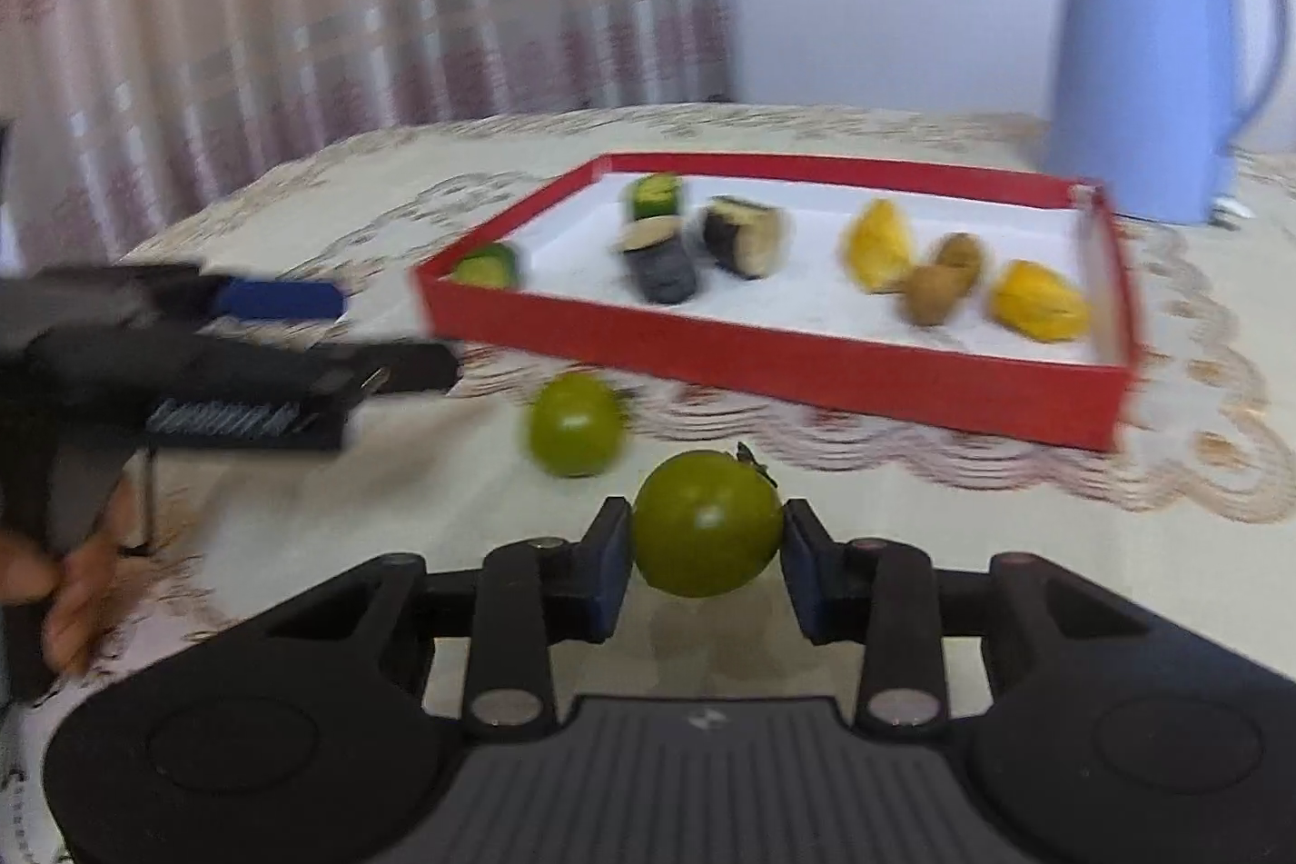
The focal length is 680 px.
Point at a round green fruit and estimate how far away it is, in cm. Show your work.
Position in the image: (708, 522)
Opposite edges: (708, 450), (708, 598)
Apparent span = 598 - 450 = 148 px
Real span ≈ 3.0 cm
Depth = focal length · real span / apparent span = 680 · 3.0 / 148 = 13.8 cm
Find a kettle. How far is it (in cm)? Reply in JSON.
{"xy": [1153, 44], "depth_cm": 33.2}
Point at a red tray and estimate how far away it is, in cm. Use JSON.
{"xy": [772, 383], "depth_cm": 25.1}
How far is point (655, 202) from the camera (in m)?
0.356
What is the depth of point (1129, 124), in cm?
36.5
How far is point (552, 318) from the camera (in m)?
0.280
